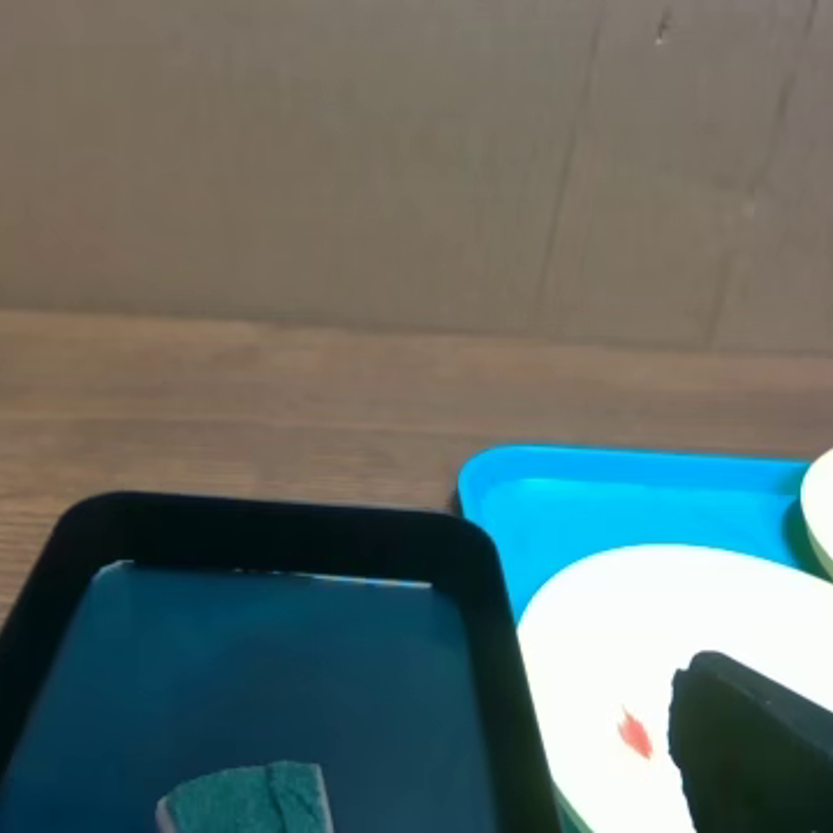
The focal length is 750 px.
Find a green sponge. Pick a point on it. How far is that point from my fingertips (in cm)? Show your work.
Where the fingertips would meet: at (304, 684), depth ≈ 9.5 cm
Green sponge: at (255, 799), depth ≈ 22.4 cm
Forward = object depth − fingertip depth = 22.4 − 9.5 = 12.9 cm
Right of the fingertips ≈ -1.6 cm
Down from the fingertips ≈ 8.0 cm
Distance = √(forward² + right² + down²) = √(12.9² + (-1.6)² + 8.0²) = 15.3 cm
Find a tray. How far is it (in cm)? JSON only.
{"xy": [570, 500], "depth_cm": 41.4}
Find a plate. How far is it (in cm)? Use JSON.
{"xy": [646, 605], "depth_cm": 32.6}
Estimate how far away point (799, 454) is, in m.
0.47
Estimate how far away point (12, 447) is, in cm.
44.1
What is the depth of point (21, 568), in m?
0.35
